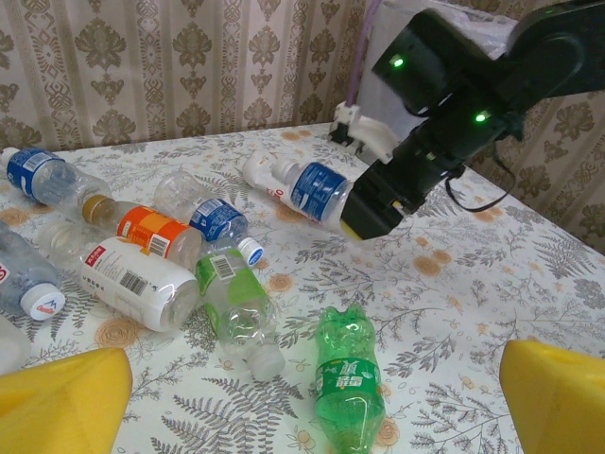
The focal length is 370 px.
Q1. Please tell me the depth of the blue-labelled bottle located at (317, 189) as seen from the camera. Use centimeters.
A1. Approx. 44.8 centimeters.

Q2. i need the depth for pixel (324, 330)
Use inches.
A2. Approx. 14.3 inches.

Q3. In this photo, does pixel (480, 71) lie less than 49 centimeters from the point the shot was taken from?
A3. Yep.

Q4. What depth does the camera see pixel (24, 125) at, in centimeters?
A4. Approx. 55.2 centimeters.

